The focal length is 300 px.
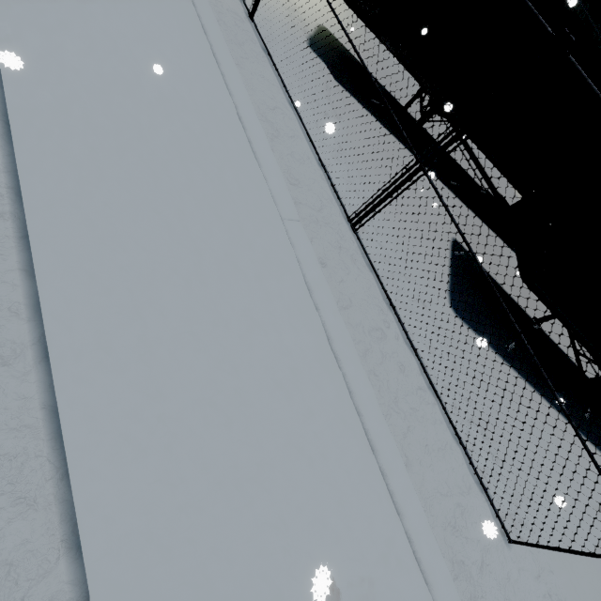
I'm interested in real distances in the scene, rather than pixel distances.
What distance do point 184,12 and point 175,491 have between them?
21.1ft

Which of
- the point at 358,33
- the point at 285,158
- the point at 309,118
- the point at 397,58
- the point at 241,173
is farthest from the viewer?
the point at 358,33

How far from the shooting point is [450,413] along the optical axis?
4516mm

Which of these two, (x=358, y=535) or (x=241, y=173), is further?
(x=241, y=173)

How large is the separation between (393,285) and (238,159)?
3097mm

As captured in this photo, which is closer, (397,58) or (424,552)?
(424,552)

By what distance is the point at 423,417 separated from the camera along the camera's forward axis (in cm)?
415

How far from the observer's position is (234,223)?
11.3 ft

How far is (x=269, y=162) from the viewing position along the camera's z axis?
4242mm

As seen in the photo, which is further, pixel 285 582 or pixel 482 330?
pixel 482 330

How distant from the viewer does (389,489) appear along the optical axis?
10.3 ft

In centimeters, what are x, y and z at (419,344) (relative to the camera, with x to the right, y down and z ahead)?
(190, 70, 481)

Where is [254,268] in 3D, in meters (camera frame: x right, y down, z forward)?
(-0.51, -0.36, 3.35)

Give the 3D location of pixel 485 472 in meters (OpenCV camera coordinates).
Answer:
(2.71, 2.53, 4.41)

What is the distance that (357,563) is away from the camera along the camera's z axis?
8.68 ft

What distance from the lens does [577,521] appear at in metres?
5.56

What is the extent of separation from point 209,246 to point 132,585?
104 inches

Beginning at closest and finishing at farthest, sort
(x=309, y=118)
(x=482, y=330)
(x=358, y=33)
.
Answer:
(x=309, y=118) → (x=482, y=330) → (x=358, y=33)

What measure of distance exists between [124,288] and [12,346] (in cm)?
79

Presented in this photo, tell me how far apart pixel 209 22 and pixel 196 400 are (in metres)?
5.90

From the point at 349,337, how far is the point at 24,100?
3.92 metres

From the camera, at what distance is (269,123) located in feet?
16.4

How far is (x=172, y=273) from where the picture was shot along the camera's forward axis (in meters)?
2.79
